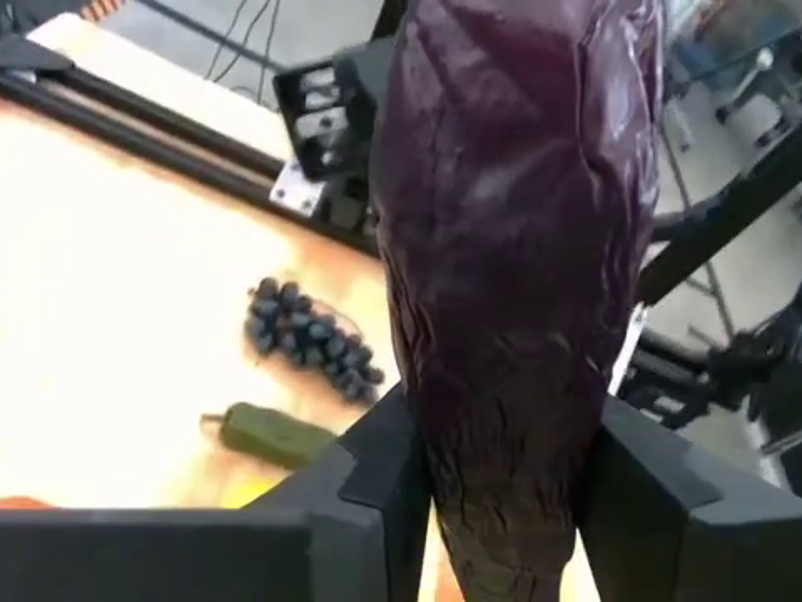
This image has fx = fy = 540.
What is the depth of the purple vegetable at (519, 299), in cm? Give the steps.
Physical size ≈ 3.2 cm
Endpoints: (388, 296), (632, 302)
Size in the image = √((632 - 388)² + (302 - 296)²) = 244 px
Distance = focal length × physical size / size in the image = 540 × 3.2 / 244 = 7.1 cm
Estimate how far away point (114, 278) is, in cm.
47.7
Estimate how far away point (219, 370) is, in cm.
47.3
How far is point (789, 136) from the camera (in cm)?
51.2
